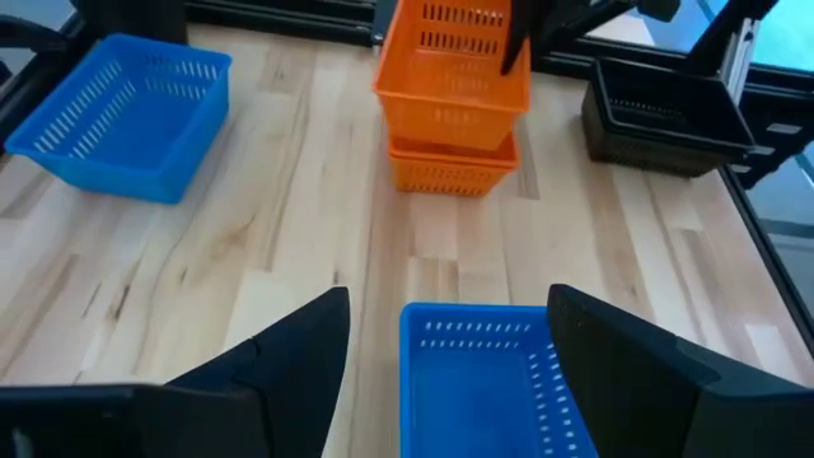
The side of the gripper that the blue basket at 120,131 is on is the left.
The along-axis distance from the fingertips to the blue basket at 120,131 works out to 29.3 centimetres.
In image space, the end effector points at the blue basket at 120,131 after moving up.
